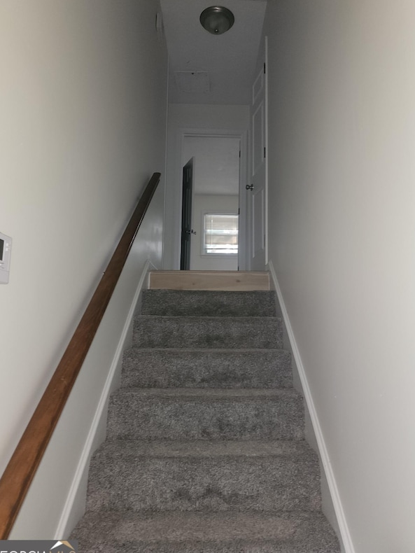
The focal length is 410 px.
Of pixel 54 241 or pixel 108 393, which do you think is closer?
pixel 54 241

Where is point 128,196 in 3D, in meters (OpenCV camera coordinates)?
(-0.48, -0.48, 2.45)

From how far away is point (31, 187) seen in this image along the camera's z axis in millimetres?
1159

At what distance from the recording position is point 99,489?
5.26 feet

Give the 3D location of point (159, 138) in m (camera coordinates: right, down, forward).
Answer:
(-0.45, -1.31, 3.82)

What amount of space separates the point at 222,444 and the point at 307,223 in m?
1.14

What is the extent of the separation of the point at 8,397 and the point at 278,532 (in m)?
1.04

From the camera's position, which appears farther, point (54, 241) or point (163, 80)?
point (163, 80)

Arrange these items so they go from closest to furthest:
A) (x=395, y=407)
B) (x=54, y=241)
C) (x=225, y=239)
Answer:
(x=395, y=407) → (x=54, y=241) → (x=225, y=239)

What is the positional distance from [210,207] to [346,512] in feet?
22.8

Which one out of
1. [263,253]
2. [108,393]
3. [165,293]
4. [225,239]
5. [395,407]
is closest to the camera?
[395,407]

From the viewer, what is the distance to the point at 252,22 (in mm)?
3689

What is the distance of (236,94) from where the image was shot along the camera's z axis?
480 centimetres

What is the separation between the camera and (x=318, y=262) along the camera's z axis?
183cm

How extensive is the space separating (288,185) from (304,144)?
0.44 m

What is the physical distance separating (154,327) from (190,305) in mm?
378

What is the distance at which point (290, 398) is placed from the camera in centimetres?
194

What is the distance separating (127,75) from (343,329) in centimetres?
190

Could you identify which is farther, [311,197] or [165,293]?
[165,293]

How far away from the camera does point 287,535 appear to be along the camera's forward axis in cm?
143

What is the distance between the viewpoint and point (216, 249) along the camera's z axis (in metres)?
7.83

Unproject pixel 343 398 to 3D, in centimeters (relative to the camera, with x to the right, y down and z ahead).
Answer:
(49, 44, 148)

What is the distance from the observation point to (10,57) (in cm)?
102
